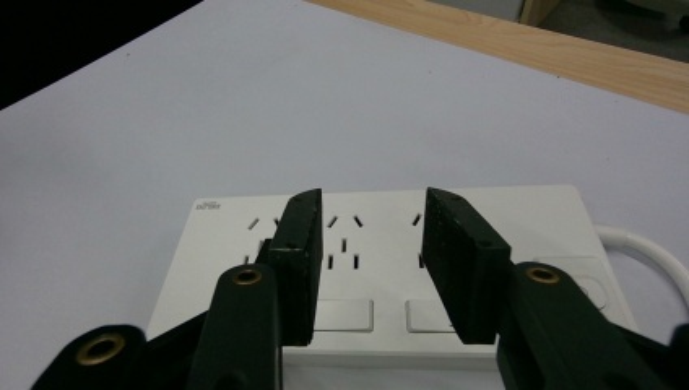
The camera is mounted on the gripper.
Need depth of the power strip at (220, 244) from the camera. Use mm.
~188 millimetres
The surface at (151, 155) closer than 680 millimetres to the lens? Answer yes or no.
yes
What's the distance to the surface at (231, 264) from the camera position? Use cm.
~18.0 centimetres
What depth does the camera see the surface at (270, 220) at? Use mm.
~193 millimetres
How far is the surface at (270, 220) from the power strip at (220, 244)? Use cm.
~2.9 centimetres
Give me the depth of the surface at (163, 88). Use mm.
~330 millimetres
